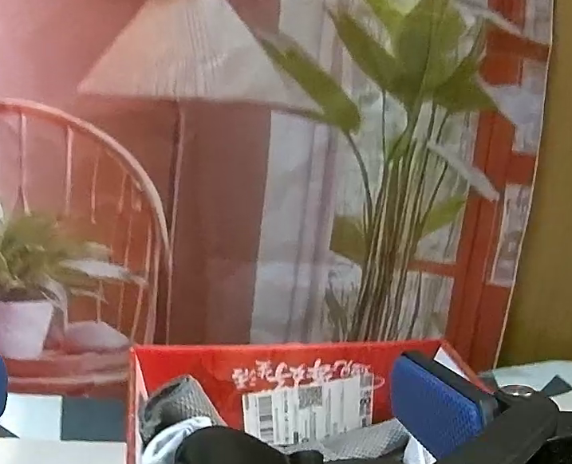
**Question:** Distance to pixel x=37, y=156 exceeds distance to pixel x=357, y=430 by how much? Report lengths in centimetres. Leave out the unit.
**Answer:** 10.5

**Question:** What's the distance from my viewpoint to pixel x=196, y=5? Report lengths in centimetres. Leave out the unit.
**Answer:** 63.1

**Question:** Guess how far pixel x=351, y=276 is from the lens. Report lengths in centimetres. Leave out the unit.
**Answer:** 79.1

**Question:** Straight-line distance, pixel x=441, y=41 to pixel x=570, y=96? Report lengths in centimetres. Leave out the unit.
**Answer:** 21.7

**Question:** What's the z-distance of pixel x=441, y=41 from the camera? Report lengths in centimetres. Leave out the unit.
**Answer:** 71.0

